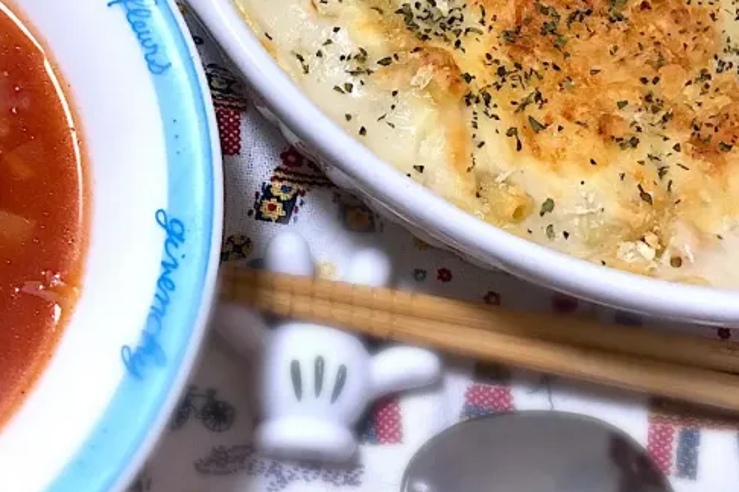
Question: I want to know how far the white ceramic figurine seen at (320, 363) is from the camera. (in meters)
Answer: Approximately 0.318 m.

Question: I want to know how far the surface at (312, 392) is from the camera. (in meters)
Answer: Approximately 0.317 m.

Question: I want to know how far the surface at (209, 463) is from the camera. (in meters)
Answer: Approximately 0.318 m.

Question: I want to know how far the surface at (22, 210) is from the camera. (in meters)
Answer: Approximately 0.310 m.

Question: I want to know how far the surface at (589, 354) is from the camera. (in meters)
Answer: Approximately 0.330 m.

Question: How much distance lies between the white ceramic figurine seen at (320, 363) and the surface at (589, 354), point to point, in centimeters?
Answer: Around 6.4 cm, point to point.

